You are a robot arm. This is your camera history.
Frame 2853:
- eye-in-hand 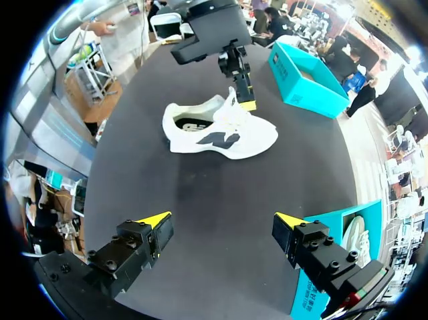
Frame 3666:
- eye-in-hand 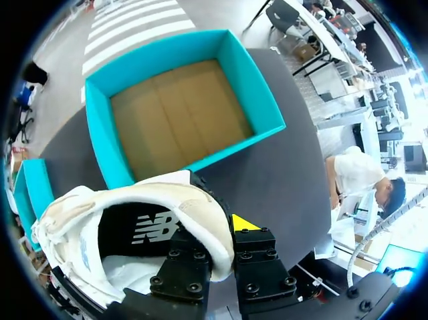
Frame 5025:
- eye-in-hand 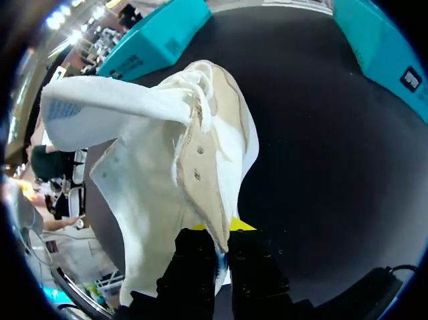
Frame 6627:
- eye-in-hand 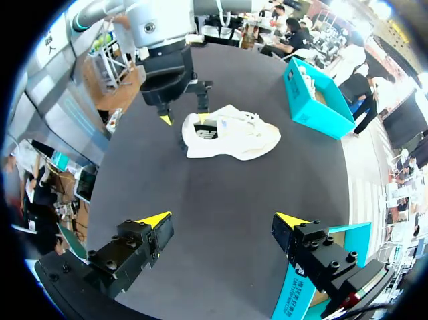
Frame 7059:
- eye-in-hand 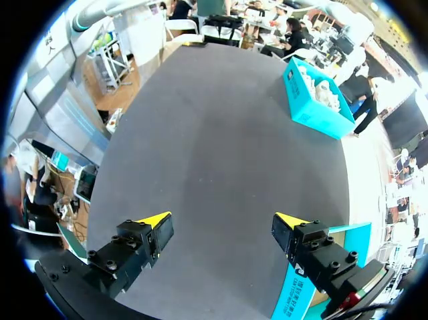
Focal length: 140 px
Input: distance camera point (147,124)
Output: ~408 millimeters.
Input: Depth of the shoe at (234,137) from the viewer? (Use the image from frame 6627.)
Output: ~324 millimeters.
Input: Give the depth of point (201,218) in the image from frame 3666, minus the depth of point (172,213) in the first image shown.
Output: -222 millimeters.
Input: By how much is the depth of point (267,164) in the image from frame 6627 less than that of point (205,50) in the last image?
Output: 215 millimeters.
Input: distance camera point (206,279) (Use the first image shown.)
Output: ~249 millimeters.
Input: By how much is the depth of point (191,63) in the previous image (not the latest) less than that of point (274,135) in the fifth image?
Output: 265 millimeters.
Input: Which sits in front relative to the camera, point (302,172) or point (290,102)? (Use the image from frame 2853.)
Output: Point (302,172).
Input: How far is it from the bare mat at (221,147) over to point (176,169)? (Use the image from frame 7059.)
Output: ~145 millimeters.
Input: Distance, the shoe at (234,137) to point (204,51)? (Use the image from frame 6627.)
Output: ~679 millimeters.
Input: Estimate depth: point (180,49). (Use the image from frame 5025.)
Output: ~259 millimeters.
